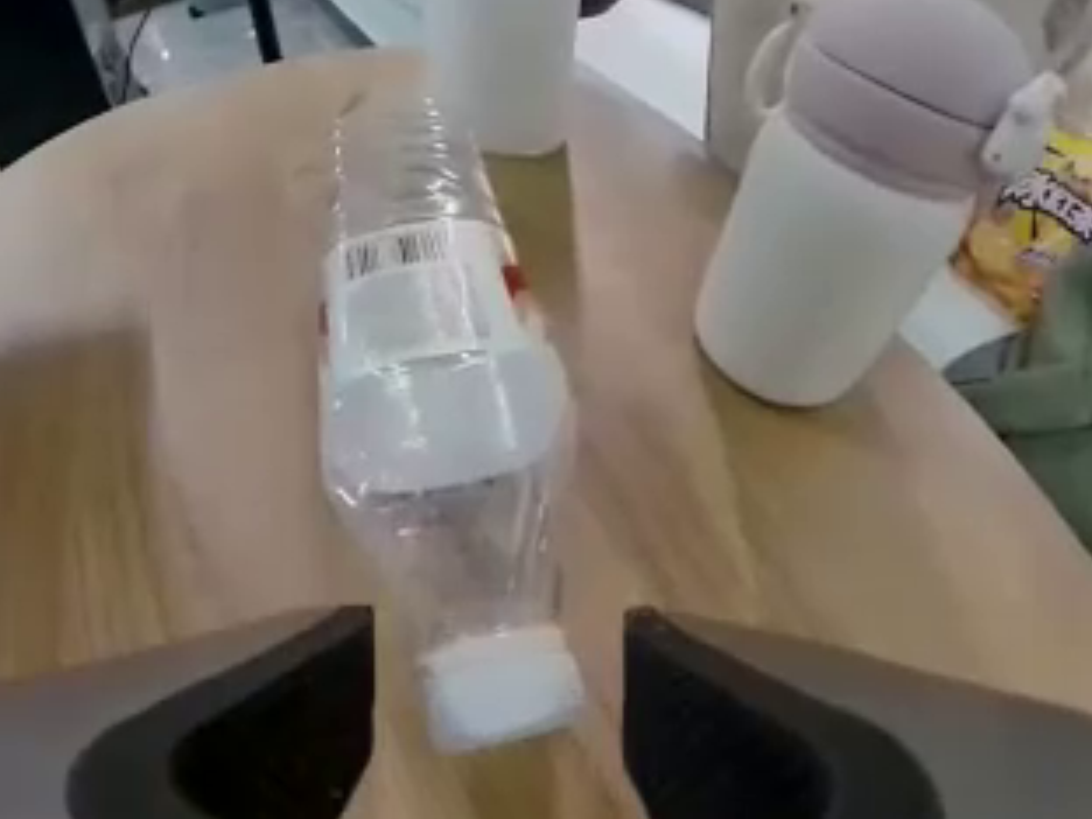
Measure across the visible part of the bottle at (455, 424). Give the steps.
True size ≈ 5.3 cm
Endpoints: (322, 428), (570, 421)
Size in the image = √((570 − 322)² + (428 − 421)²) = 248 px
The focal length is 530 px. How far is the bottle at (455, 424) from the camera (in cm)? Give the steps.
Depth = focal length × true size ÷ size in the image = 530 × 5.3 ÷ 248 = 11.3 cm
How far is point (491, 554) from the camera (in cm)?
10.0
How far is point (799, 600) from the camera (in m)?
0.135
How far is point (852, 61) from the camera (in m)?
0.103
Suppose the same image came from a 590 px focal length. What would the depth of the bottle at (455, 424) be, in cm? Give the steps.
Depth = focal length × true size ÷ size in the image = 590 × 5.3 ÷ 248 = 12.6 cm
